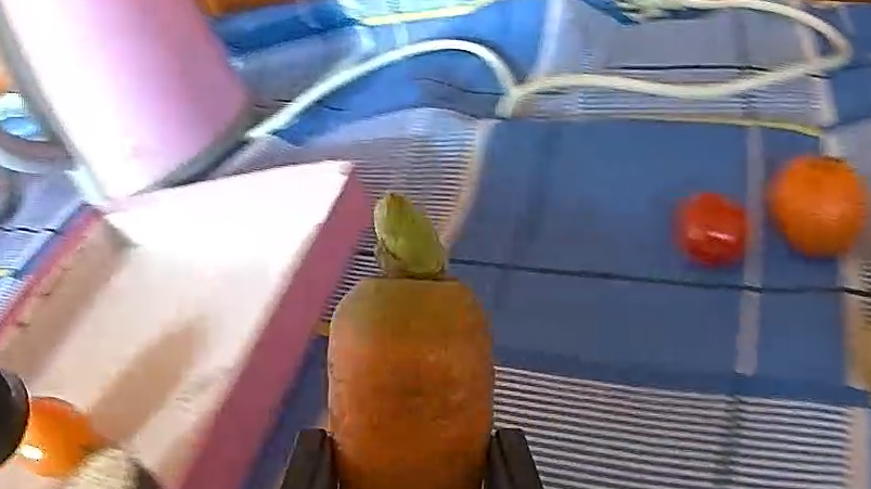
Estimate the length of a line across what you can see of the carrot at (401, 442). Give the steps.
Real size ≈ 2.7 cm
Endpoints: (333, 442), (488, 444)
Apparent size = √((488 − 333)² + (444 − 442)²) = 155 px
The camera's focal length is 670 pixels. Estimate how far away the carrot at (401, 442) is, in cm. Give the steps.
Depth = focal length × real size / apparent size = 670 × 2.7 / 155 = 11.7 cm
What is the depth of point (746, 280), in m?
0.224
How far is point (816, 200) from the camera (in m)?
0.208
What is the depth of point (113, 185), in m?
0.414
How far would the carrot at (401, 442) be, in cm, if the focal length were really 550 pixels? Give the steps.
Depth = focal length × real size / apparent size = 550 × 2.7 / 155 = 9.6 cm
